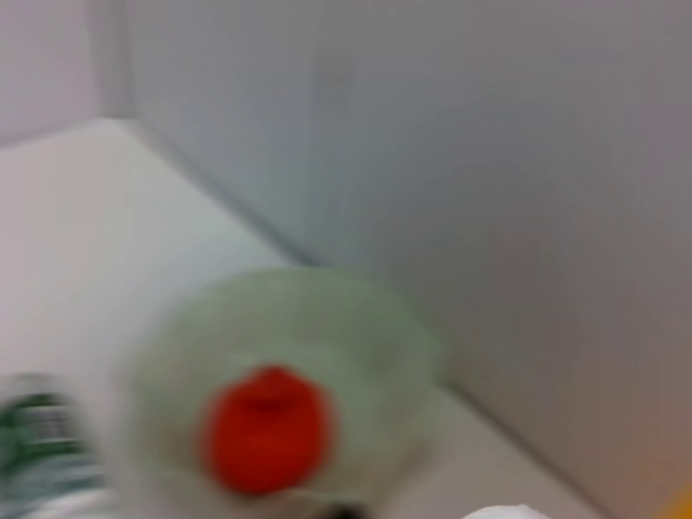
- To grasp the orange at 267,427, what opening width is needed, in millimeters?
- Somewhere near 86 millimeters.
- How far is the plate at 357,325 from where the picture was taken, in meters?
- The depth is 0.493 meters.
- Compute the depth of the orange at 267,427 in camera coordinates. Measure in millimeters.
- About 415 millimeters from the camera.
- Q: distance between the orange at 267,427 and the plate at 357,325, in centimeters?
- Just about 11.2 centimeters.
